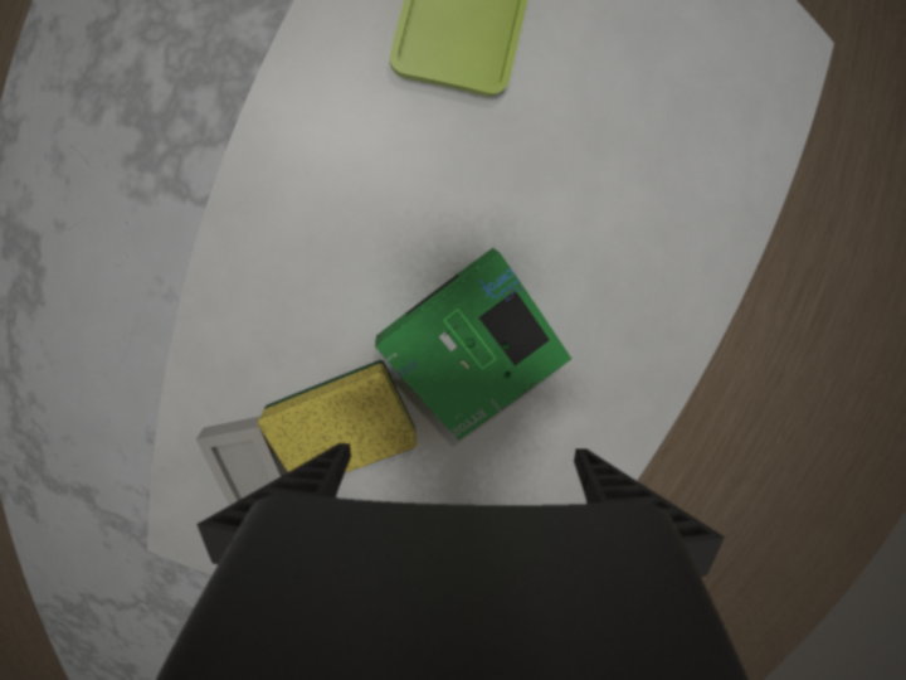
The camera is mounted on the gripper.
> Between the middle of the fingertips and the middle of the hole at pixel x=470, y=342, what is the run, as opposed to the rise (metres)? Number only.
0.027
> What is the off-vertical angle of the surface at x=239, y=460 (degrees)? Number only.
90
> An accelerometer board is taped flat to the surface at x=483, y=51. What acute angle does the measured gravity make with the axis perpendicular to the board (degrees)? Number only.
0
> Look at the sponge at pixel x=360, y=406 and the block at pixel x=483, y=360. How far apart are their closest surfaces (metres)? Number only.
0.007
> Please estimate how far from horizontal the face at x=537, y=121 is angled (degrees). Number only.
0
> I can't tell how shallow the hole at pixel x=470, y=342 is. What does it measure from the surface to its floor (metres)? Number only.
0.004
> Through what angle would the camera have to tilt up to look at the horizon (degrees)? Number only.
69
